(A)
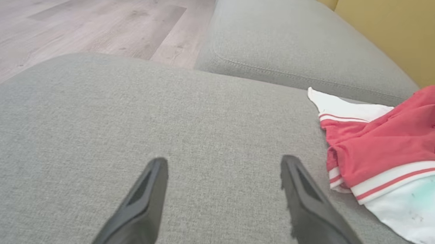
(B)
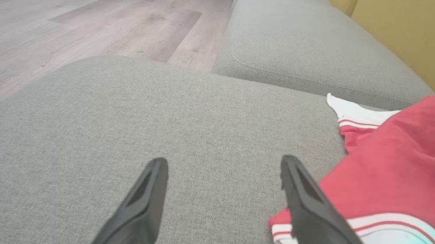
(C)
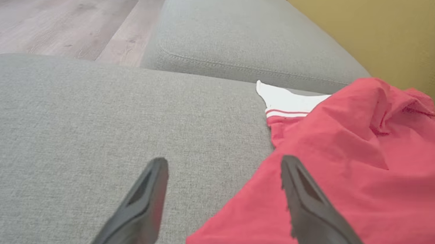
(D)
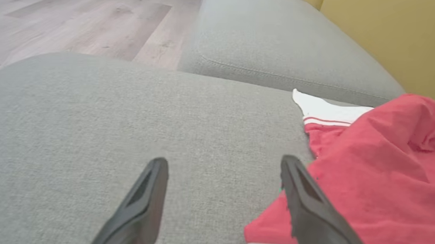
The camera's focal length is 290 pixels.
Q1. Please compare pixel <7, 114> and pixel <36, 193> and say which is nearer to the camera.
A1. Pixel <36, 193> is in front.

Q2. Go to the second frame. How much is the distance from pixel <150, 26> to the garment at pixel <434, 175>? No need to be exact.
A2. Around 179 cm, point to point.

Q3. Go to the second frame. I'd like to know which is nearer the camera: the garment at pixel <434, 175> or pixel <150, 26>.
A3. The garment at pixel <434, 175> is the nearer one.

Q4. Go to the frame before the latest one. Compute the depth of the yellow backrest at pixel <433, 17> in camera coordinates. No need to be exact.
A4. The camera is 61 cm from the yellow backrest at pixel <433, 17>.

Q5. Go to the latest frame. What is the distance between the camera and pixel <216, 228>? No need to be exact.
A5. 21 cm, roughly.

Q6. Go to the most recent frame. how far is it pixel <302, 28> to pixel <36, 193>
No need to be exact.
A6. About 82 cm.

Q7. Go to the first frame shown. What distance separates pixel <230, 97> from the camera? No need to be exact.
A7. About 38 cm.

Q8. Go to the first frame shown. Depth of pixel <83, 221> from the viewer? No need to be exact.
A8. About 20 cm.

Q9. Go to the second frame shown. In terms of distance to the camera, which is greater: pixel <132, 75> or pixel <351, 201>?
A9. Pixel <132, 75>.

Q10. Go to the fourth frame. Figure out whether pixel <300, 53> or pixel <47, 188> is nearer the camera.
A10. Pixel <47, 188>, I think.

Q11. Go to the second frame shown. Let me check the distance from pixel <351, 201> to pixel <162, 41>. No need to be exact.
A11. That's roughly 156 cm.

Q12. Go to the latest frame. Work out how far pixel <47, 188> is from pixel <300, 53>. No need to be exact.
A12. 61 cm

